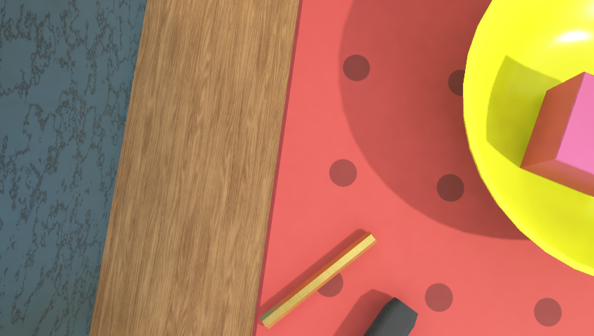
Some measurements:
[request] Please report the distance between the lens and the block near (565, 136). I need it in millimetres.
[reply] 253 mm
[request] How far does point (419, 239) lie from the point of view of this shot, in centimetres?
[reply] 29 cm
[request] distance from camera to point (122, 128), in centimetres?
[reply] 120 cm
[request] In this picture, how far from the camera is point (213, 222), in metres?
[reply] 1.20 m
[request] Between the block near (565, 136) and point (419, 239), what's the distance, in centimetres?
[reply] 9 cm
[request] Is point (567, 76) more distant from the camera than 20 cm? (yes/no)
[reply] Yes
